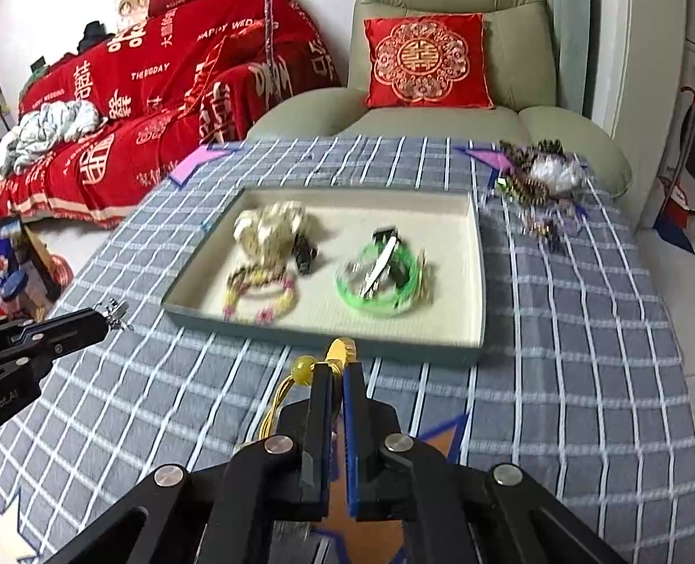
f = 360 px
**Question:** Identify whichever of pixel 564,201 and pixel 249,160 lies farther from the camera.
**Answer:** pixel 249,160

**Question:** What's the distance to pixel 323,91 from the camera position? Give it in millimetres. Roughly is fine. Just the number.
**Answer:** 1007

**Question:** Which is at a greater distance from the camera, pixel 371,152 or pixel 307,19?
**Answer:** pixel 307,19

